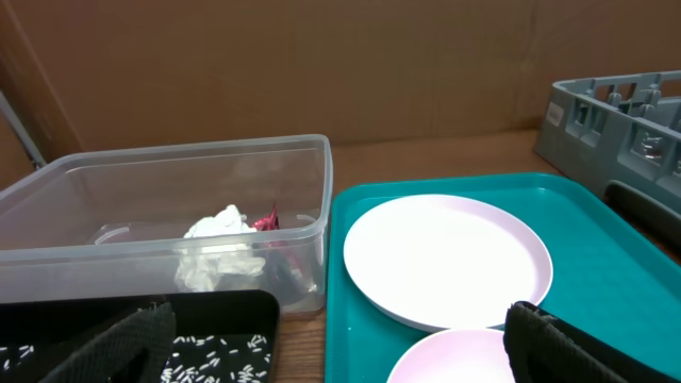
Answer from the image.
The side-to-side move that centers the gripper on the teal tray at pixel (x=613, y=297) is 230 mm right.
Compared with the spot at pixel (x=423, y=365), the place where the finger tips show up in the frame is higher.
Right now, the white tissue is 185 mm from the gripper tips.
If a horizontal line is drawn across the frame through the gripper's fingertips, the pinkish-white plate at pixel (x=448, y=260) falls above it.
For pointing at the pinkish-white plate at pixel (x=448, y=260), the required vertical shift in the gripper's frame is down.
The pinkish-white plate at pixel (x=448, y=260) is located 266 mm from the end effector's fingertips.
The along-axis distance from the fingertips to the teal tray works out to 150 mm.
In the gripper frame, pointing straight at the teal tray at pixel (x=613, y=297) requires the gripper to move down.
